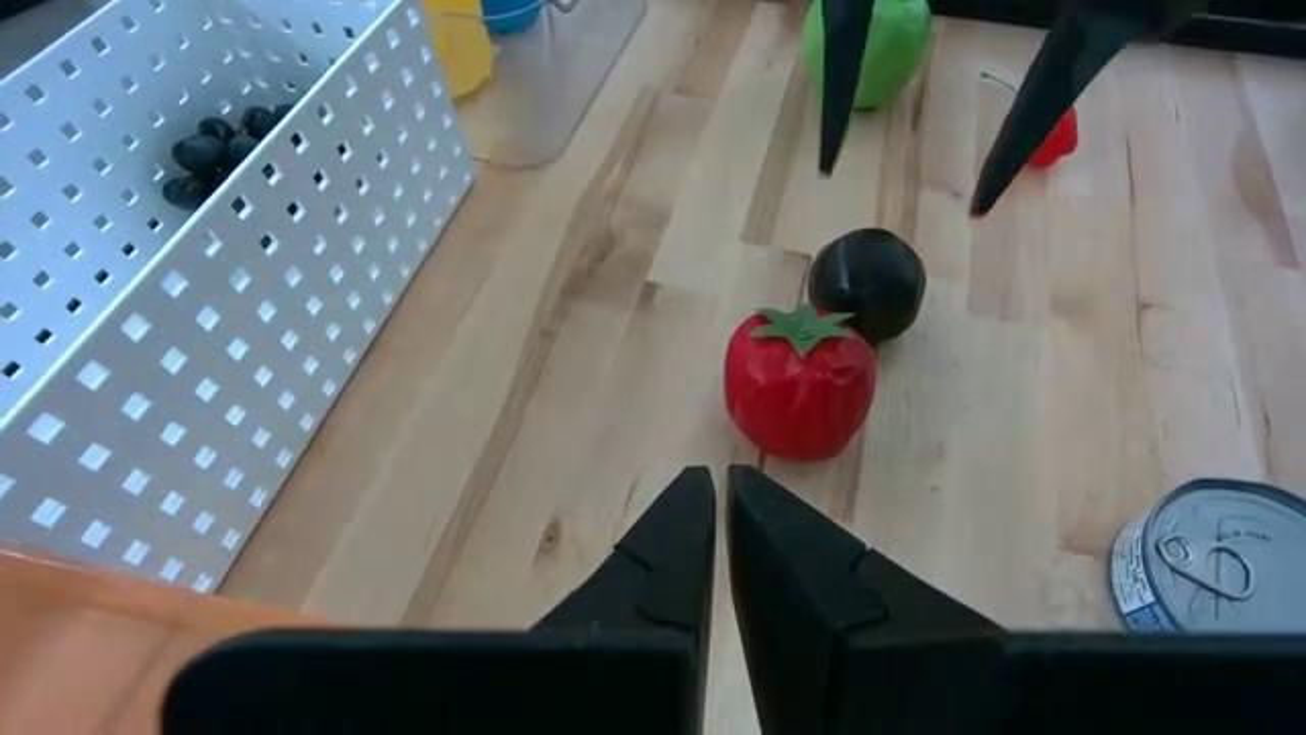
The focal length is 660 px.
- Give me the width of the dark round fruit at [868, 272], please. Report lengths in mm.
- 54 mm
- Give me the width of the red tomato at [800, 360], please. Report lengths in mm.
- 62 mm
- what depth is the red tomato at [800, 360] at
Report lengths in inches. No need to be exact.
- 11 in
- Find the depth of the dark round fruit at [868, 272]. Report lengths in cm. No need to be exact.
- 31 cm
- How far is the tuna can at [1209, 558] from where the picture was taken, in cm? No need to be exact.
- 25 cm
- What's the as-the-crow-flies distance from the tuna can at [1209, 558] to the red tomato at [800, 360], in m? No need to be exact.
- 0.17 m
